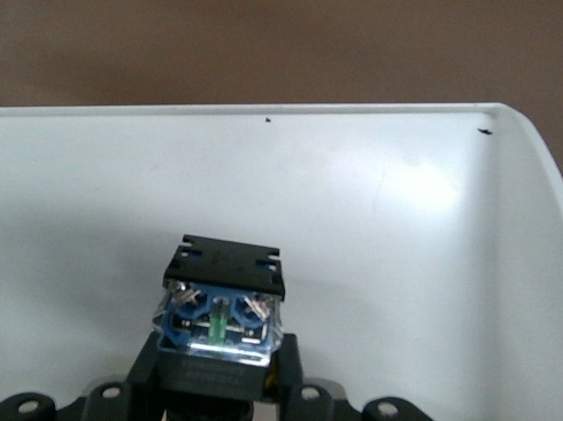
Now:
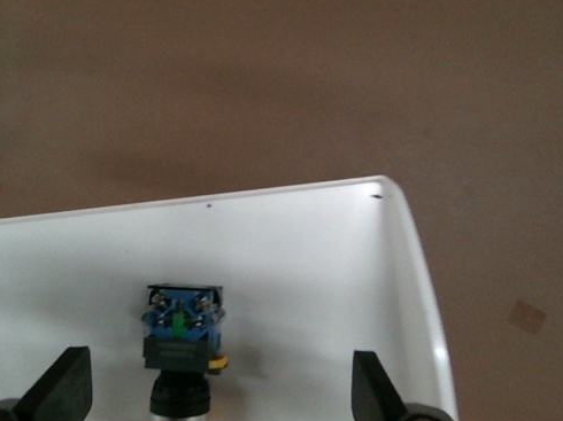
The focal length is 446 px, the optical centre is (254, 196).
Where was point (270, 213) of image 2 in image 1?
[346, 140]
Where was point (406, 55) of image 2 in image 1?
[480, 5]
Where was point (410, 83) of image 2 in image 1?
[481, 37]
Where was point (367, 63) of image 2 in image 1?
[434, 9]
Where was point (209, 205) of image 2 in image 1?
[268, 121]
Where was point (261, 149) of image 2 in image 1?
[301, 93]
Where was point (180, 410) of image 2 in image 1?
moved
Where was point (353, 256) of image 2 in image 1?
[445, 206]
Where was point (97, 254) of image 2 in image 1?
[115, 168]
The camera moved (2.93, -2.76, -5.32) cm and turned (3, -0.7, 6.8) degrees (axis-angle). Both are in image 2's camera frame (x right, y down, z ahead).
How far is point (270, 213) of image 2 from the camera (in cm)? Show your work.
Match in image 1: (346, 140)
Lens distortion: small
With the camera's turn undone = (346, 140) rotated by (-3, 0.7, -6.8) degrees = (345, 153)
Parallax in x = 345 − 270 = 75 px
Pixels from centre = 345 − 254 = 91 px
Depth = (focal length × move right − pixels from centre × move ahead) ÷ parallax = (446 × 2.93 − 91 × (-5.32)) ÷ 75 = (1306.78 − (-484.12)) ÷ 75 = 1790.9 ÷ 75 = 23.9 cm
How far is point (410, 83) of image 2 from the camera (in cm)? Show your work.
Match in image 1: (481, 37)
Lens distortion: small
With the camera's turn undone = (481, 37) rotated by (-3, 0.7, -6.8) degrees = (465, 36)
Parallax in x = 465 − 410 = 55 px
Pixels from centre = 465 − 254 = 211 px
Depth = (focal length × move right − pixels from centre × move ahead) ÷ parallax = (446 × 2.93 − 211 × (-5.32)) ÷ 55 = (1306.78 − (-1122.52)) ÷ 55 = 2429.3 ÷ 55 = 44.2 cm
